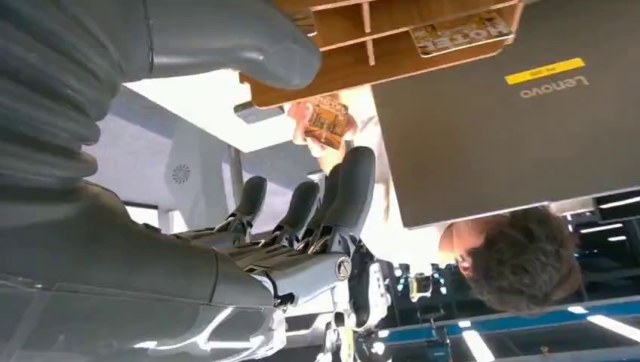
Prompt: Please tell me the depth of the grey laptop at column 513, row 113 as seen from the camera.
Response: about 34.4cm

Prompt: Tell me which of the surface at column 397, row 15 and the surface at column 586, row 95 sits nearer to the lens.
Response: the surface at column 397, row 15

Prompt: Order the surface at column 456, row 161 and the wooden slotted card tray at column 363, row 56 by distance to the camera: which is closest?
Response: the wooden slotted card tray at column 363, row 56

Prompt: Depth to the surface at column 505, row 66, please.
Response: about 37.2cm

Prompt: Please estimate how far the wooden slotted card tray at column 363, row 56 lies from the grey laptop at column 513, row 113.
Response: about 19.5cm

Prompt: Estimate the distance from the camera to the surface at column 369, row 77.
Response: about 25.0cm

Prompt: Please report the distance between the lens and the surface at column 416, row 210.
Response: about 32.7cm

